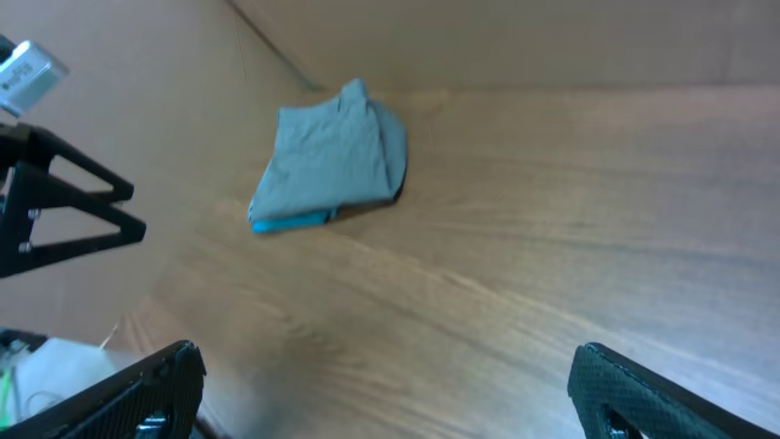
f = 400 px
Edge to edge, how wide is the grey cloth?
Answer:
approx. 0.269 m
How far away from the viewer does the grey cloth sit?
Answer:
approx. 0.701 m
